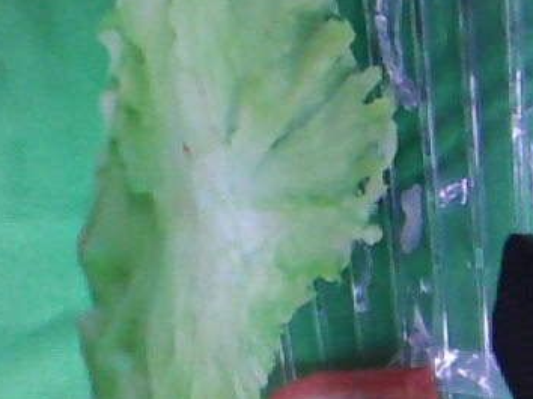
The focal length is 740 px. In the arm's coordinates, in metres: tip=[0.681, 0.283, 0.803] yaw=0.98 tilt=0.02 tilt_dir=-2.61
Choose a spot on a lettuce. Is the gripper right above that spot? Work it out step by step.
Lettuce: pixel (232, 222)
Where the gripper would land: (230, 164)
Offset right in the picture ≈ 0.001 m
Offset up in the picture ≈ -0.015 m
Picture right, in the arm's axes = (cos(yaw), sin(yaw)) = (cos(0.98), sin(0.98)) = (0.557, 0.830)
Picture up, in the arm's axes = (-sin(yaw), cos(yaw)) = (-0.830, 0.557)
Move = offset right × picture right + offset up × picture up = 0.001 × (0.557, 0.830) + (-0.015) × (-0.830, 0.557) = (0.013, -0.008) m
New position = tip + move = (0.681, 0.283) + (0.013, -0.008) = (0.694, 0.275) m
Length of the move = √(0.013² + (-0.008)²) = 0.015 m
Lined up (within 0.02 m)? 0.015 < 0.02, so yes
